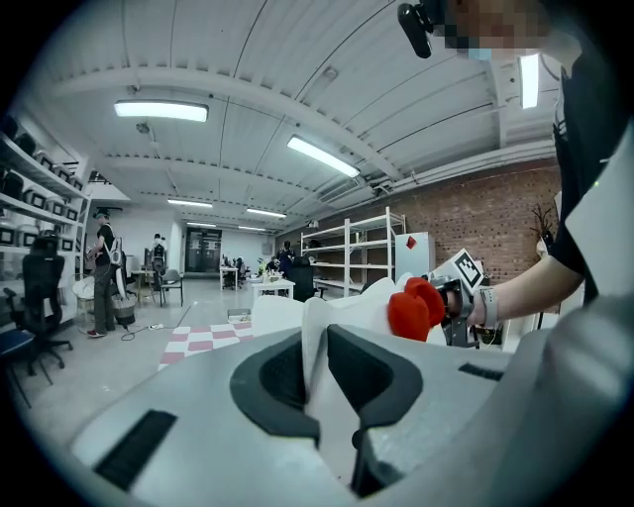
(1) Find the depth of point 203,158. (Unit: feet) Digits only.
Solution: 7.4
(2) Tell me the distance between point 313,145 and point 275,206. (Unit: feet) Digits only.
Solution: 11.6
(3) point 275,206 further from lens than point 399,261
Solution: yes
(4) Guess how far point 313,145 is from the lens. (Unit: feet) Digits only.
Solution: 5.7
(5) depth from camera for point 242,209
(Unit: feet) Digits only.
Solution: 15.5
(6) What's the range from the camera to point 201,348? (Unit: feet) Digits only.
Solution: 1.2
